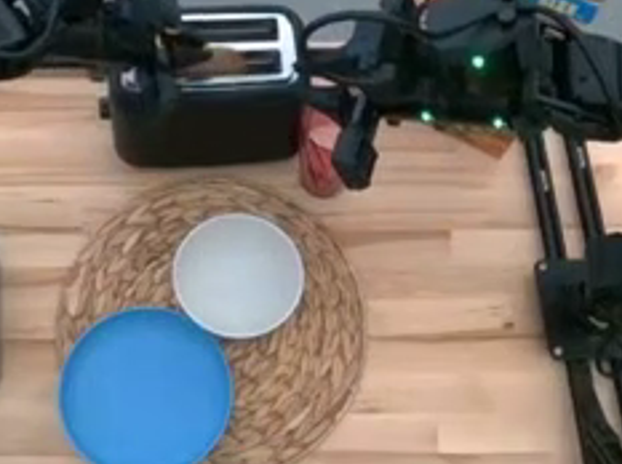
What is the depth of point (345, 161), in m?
0.679
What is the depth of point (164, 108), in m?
0.880
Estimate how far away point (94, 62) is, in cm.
90.4
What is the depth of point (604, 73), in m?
0.627
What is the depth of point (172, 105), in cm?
87.9
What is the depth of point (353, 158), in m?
0.680
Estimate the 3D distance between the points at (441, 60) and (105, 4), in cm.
36.7
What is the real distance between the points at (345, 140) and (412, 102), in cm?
6.4
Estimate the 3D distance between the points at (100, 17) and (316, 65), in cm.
24.3
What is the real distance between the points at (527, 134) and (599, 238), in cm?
30.9
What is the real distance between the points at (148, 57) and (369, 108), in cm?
28.8
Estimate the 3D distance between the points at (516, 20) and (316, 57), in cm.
20.5
